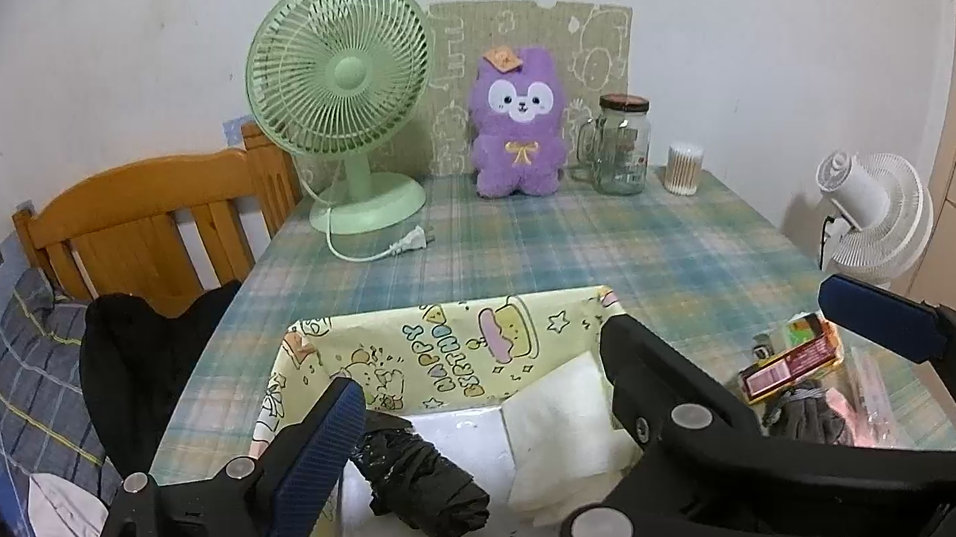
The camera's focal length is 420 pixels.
On a mirror-reversed display of this view, which side of the fluffy purple plush toy at pixel (517,107) would the pale green desk fan at pixel (340,59) show up on, right or left?
Right
If the pale green desk fan at pixel (340,59) is ranked as less distant from the camera than the fluffy purple plush toy at pixel (517,107), is that ranking correct or wrong?
Correct
Should I tell a person facing the camera to turn to their right from the fluffy purple plush toy at pixel (517,107) to find the pale green desk fan at pixel (340,59)?
Yes
